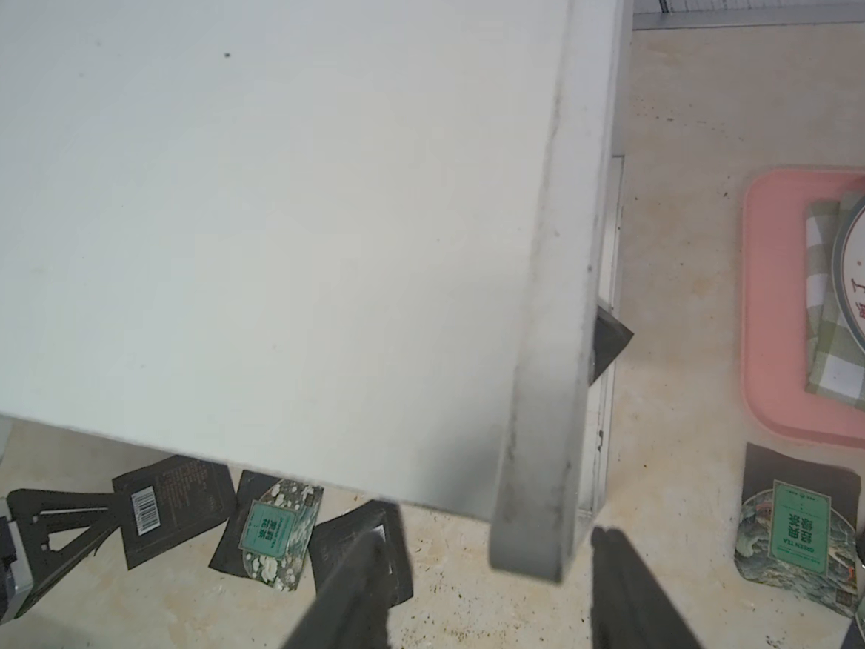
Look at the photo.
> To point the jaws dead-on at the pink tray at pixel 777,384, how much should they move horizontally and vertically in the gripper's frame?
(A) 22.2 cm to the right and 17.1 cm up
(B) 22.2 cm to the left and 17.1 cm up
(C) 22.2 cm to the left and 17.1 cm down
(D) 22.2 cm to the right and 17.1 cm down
(D) 22.2 cm to the right and 17.1 cm down
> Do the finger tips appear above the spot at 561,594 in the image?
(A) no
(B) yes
(B) yes
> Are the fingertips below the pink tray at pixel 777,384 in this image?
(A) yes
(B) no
(A) yes
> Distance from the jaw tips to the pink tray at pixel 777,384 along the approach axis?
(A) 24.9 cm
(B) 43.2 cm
(A) 24.9 cm
